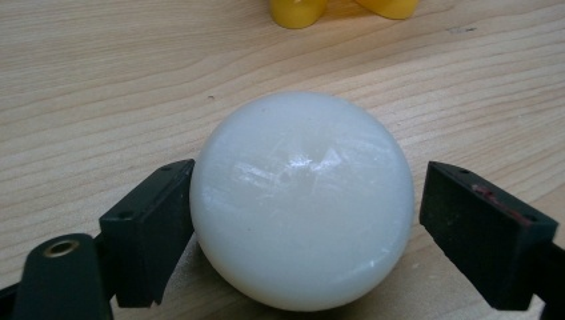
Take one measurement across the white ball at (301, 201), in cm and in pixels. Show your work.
Real span ≈ 5.9 cm
Edge pixels: (191, 201), (412, 201)
Span in pixels = 412 − 191 = 221 px
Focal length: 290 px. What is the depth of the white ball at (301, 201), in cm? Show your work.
Distance from the camera = focal length × real span / span in pixels = 290 × 5.9 / 221 = 7.7 cm
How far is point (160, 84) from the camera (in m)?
0.137
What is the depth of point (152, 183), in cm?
7.5
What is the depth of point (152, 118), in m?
0.128
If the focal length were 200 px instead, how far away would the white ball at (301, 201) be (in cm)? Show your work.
Distance from the camera = focal length × real span / span in pixels = 200 × 5.9 / 221 = 5.3 cm
